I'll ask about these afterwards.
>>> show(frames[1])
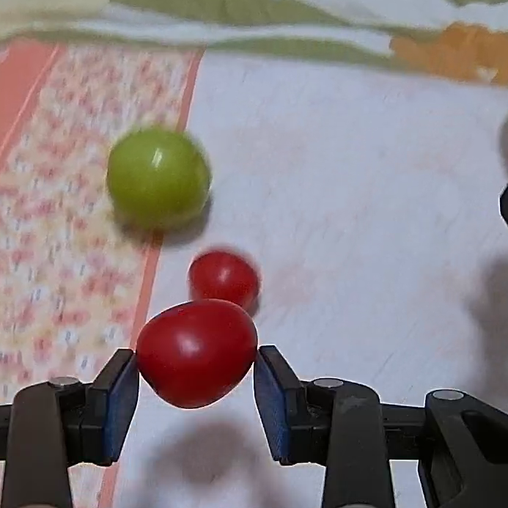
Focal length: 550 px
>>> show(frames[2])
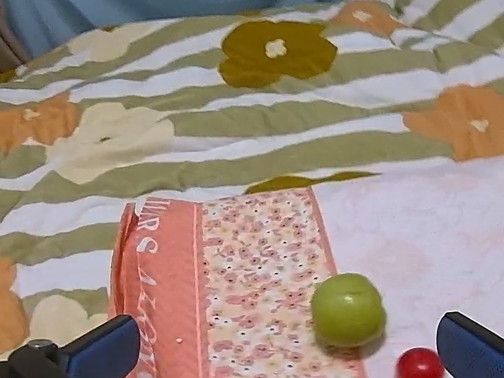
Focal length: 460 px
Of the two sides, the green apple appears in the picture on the right.
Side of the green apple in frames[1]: left.
